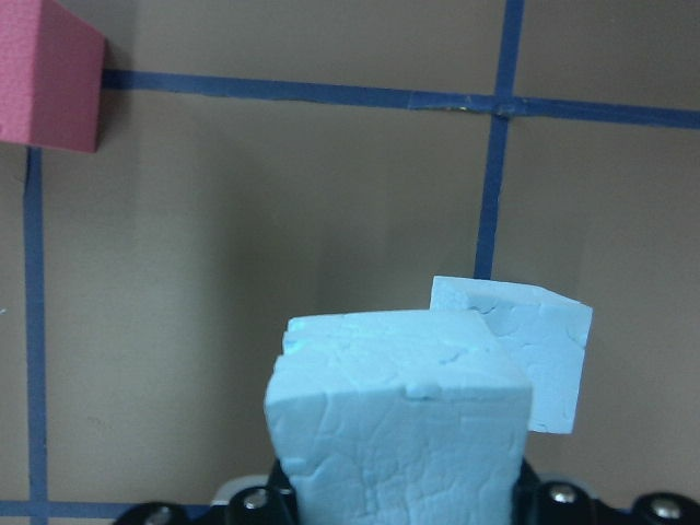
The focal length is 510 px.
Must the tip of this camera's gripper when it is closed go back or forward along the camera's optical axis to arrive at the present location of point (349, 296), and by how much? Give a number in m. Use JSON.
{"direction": "forward", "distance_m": 0.124}

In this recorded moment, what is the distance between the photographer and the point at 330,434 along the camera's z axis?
0.384 feet

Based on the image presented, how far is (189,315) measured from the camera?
0.920 ft

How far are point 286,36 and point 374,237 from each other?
0.115m

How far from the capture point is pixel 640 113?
27.8 cm

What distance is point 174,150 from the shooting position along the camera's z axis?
0.878 feet

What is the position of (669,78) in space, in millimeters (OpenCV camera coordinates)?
(174, -102, 277)

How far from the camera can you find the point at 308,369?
12.5 centimetres

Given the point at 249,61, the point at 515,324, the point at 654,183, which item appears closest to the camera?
the point at 515,324

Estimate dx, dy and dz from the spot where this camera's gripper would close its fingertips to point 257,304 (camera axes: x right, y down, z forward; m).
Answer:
(-0.065, -0.035, 0.121)

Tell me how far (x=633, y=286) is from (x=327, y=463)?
0.800 feet

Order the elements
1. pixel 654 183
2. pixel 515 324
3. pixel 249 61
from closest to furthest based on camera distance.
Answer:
pixel 515 324
pixel 249 61
pixel 654 183

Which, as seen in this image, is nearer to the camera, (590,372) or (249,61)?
(249,61)

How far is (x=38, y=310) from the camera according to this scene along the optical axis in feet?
0.903

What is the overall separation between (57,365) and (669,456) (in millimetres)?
364

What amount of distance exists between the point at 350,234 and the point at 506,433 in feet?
0.574

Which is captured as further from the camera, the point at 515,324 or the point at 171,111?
the point at 171,111

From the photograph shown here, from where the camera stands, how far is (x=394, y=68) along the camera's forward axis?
0.268 metres

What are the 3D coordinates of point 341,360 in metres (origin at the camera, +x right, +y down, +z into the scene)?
(-0.003, 0.024, 0.130)

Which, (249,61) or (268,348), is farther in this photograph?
(268,348)

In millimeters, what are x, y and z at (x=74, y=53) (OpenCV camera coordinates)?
(-128, -97, 232)

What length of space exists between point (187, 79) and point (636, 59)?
0.240 m

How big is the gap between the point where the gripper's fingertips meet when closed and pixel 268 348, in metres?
0.139

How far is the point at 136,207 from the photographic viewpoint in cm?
27.1

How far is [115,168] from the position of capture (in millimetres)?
267

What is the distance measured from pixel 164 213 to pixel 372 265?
11.5 centimetres

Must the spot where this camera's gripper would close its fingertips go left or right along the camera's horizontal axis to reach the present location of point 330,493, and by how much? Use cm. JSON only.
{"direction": "left", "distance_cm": 1.8}
